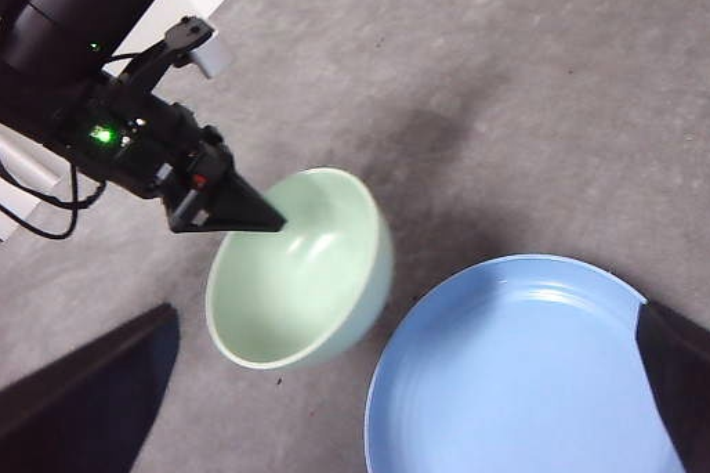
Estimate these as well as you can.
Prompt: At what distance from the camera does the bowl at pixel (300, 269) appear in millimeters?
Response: 449 mm

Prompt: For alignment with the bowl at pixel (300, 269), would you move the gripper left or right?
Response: Left

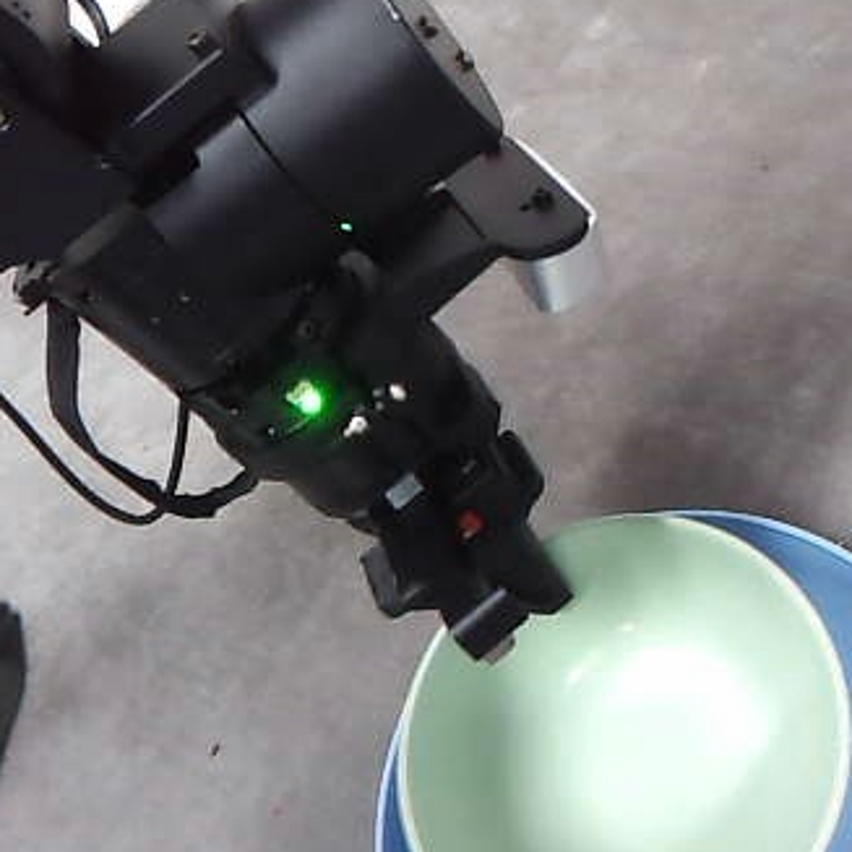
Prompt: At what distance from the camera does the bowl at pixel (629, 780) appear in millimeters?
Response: 390 mm

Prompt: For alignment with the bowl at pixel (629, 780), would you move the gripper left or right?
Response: Right

